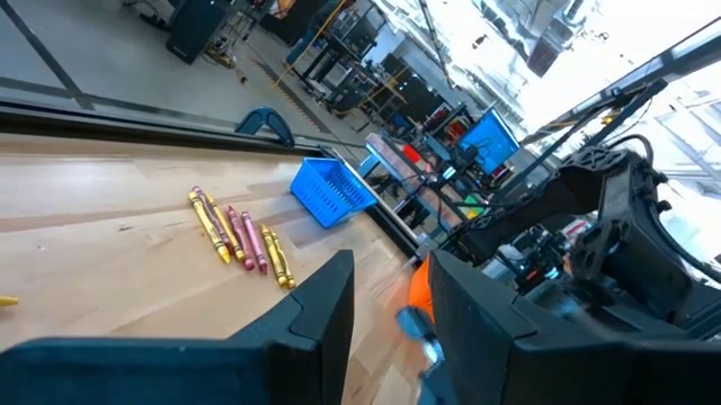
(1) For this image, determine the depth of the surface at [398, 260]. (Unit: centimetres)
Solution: About 70.7 centimetres.
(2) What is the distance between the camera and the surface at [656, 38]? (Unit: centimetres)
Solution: About 294.5 centimetres.
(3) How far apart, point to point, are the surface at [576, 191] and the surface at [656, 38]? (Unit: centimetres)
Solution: About 348.8 centimetres.
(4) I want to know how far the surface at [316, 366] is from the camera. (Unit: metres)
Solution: About 0.052 metres.
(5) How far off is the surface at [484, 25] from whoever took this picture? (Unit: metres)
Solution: About 4.033 metres.
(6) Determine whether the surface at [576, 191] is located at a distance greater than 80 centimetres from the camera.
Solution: No.
